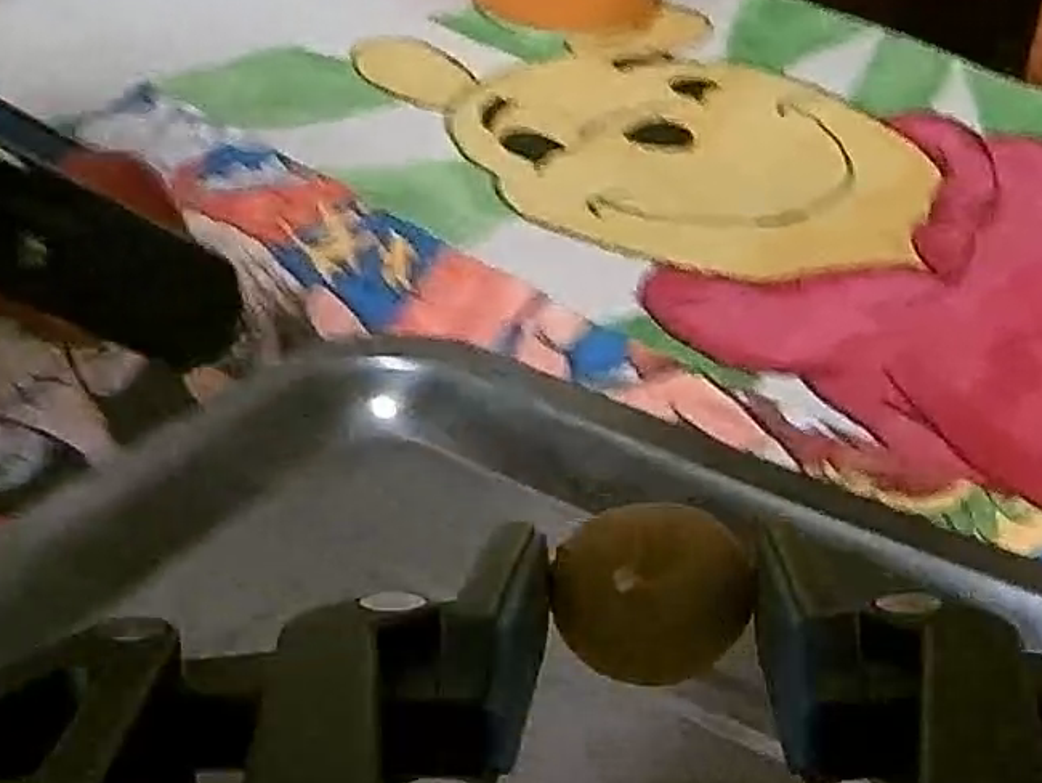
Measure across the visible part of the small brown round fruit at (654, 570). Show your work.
Actual size ≈ 2.2 cm
Edge pixels: (654, 504), (654, 685)
Size in pixels = 685 − 504 = 181 px
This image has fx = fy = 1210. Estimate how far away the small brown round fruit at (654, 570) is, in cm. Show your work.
Depth = focal length × actual size / size in pixels = 1210 × 2.2 / 181 = 14.7 cm
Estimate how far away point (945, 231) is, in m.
0.361
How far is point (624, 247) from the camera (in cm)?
33.2
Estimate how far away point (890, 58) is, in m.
0.463
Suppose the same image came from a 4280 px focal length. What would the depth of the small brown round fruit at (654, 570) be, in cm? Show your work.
Depth = focal length × actual size / size in pixels = 4280 × 2.2 / 181 = 52.0 cm
